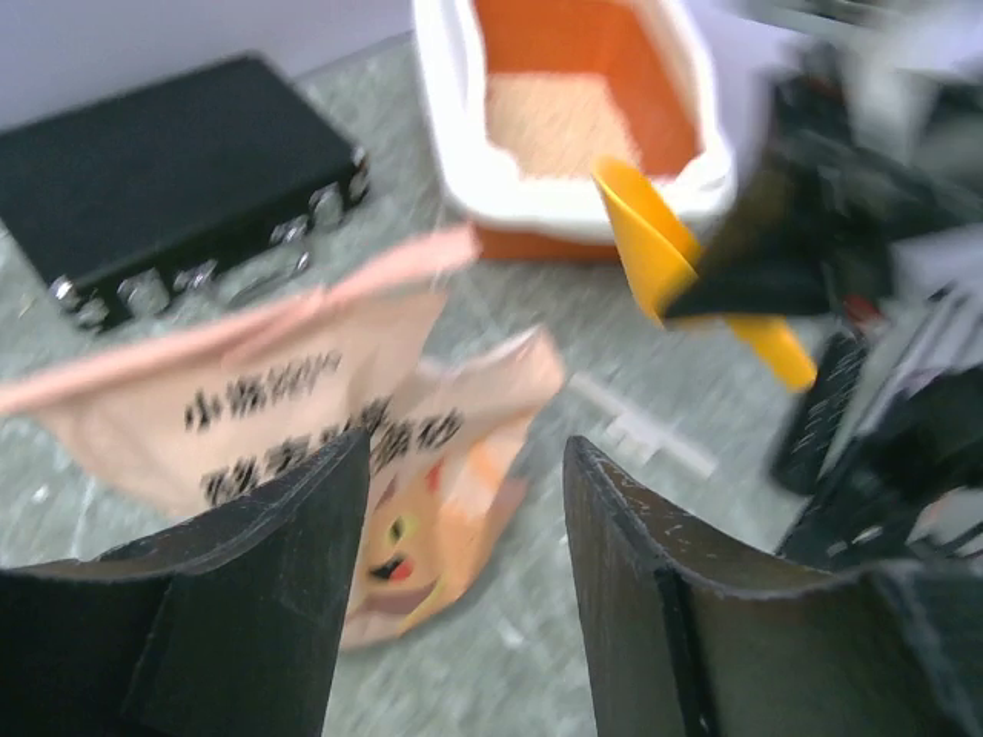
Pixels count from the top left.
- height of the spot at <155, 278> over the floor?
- 41 mm.
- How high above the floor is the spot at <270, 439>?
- 219 mm.
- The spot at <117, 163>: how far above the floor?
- 64 mm.
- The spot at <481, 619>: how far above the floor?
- 0 mm.
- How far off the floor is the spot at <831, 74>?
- 357 mm.
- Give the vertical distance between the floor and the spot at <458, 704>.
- 0 mm.
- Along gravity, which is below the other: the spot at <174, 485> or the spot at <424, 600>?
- The spot at <424, 600>.
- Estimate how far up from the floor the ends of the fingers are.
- 333 mm.
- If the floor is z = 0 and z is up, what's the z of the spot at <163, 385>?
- 259 mm.
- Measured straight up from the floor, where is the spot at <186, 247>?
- 54 mm.
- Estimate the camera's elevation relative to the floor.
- 470 mm.
